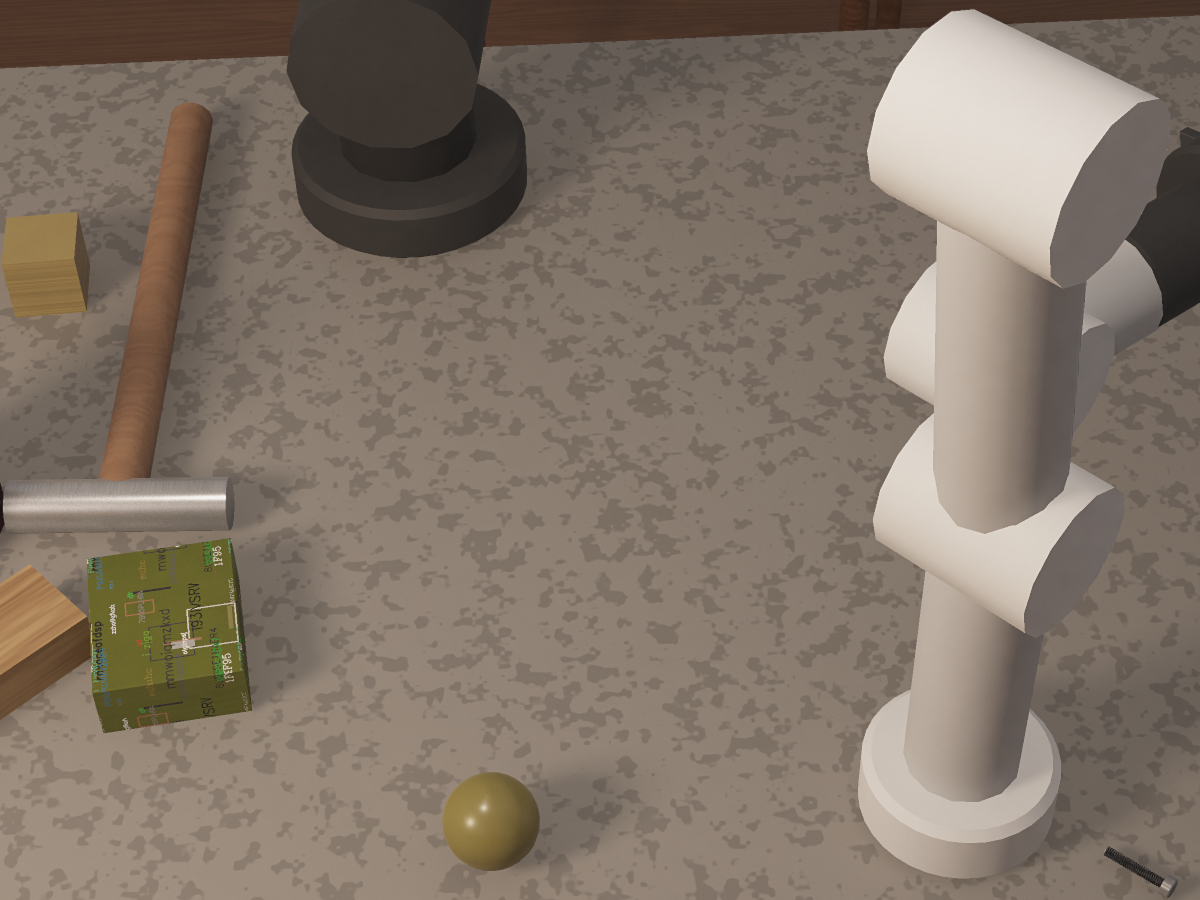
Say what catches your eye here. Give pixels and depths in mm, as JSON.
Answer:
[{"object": "bolt", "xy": [1143, 872], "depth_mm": 1029}, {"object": "ball", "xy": [491, 821], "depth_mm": 1014}]

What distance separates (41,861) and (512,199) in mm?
476

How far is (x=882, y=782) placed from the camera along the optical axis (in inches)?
40.52

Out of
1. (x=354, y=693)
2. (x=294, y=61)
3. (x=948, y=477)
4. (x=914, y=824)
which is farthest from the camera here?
(x=294, y=61)

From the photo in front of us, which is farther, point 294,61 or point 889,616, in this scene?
point 294,61

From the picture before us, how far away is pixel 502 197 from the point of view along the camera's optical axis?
1.324m

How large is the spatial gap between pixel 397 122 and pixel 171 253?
0.480 ft

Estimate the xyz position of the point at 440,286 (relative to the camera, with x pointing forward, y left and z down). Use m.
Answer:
(1.308, 0.088, -0.090)

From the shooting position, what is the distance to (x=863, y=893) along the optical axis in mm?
1031

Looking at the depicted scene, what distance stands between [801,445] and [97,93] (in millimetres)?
509

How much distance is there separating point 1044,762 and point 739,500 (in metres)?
0.230

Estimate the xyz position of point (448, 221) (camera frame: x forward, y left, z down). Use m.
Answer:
(1.307, 0.084, -0.126)

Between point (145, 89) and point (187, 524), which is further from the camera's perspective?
point (145, 89)

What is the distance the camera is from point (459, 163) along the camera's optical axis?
4.351ft

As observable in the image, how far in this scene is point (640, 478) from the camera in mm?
1205

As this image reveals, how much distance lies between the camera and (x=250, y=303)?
4.270ft

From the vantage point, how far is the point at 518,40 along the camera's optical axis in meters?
2.691

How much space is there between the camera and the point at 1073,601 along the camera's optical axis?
931 millimetres
